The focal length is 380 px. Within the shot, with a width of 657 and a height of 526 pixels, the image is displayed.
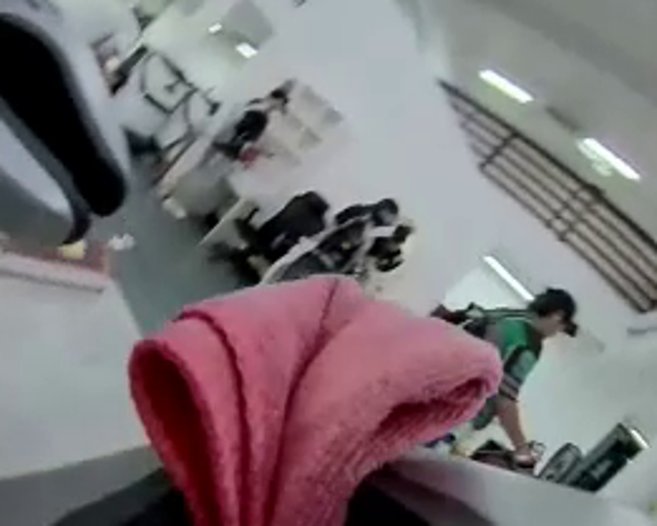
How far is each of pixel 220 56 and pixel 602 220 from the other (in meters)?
5.165

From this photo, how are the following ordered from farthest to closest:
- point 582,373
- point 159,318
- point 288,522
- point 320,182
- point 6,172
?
point 582,373 > point 320,182 > point 159,318 > point 6,172 > point 288,522

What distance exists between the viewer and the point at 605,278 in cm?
419.8

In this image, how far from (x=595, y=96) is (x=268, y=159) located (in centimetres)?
512.6

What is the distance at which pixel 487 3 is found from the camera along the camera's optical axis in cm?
521.5

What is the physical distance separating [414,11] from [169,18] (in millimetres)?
3636

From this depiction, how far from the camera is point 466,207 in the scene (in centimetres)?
368.8

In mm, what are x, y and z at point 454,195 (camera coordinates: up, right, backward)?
(666, 1260, -3693)

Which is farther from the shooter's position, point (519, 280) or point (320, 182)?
point (519, 280)

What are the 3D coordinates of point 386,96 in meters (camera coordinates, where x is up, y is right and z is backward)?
(1.763, 0.643, -3.840)

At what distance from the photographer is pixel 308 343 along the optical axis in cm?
9.7

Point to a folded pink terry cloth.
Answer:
[285, 398]

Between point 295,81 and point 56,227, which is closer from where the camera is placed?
point 56,227

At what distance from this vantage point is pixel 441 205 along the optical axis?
3676 mm

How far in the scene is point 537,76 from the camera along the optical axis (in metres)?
5.559

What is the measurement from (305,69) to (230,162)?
1380mm

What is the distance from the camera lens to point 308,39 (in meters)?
4.079

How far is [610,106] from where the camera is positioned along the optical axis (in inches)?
193.85
